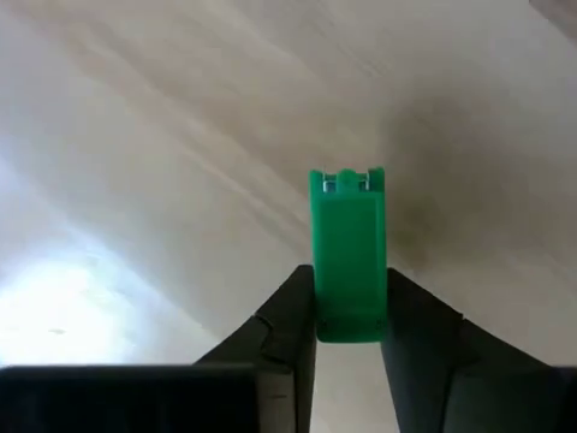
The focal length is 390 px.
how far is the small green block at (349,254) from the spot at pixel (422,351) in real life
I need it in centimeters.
Straight line: 2.5 cm.
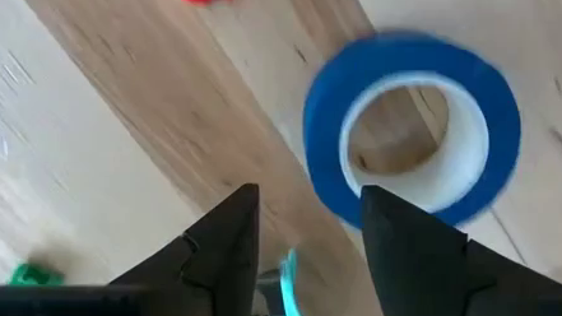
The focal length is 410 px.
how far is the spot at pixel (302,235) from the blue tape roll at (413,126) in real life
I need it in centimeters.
Straight line: 5.7 cm.
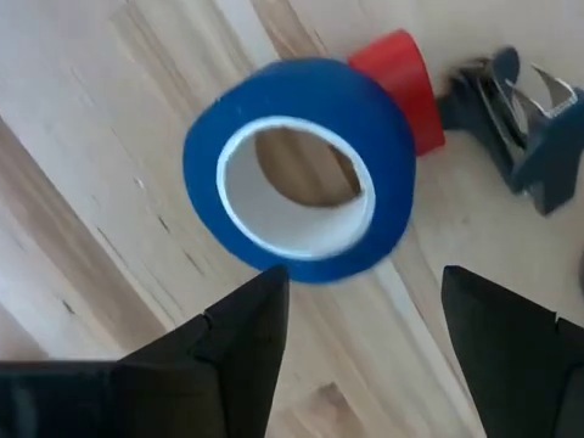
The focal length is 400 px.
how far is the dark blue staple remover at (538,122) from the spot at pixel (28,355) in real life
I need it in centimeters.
Straight line: 19.3 cm.
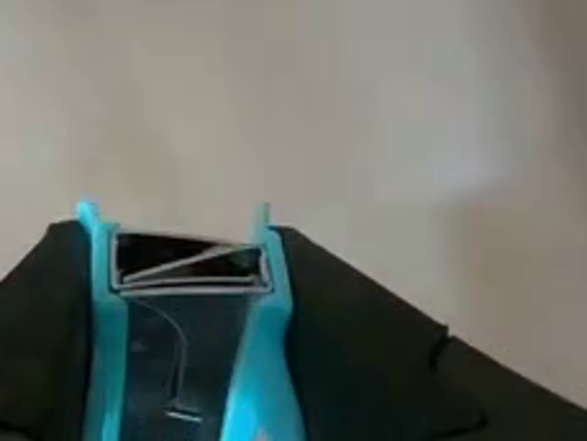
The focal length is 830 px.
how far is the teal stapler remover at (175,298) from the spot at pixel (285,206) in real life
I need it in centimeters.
Straight line: 10.1 cm.
